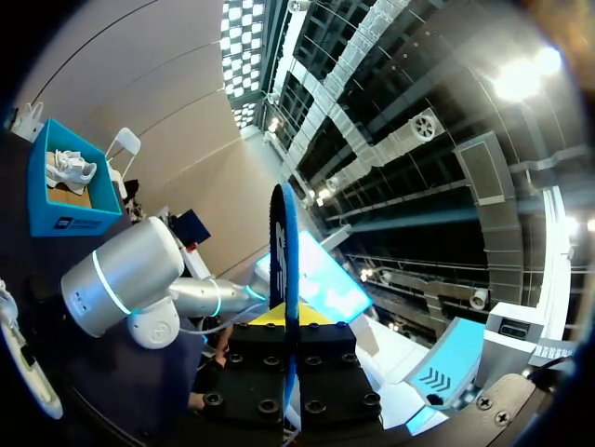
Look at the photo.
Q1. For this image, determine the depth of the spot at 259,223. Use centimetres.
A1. 227.1

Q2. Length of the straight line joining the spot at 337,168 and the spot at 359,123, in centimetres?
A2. 195.4

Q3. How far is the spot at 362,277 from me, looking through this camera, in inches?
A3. 308.0

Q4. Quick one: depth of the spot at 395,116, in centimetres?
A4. 355.7

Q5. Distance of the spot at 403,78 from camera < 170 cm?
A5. No.

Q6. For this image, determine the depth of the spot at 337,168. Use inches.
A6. 240.4

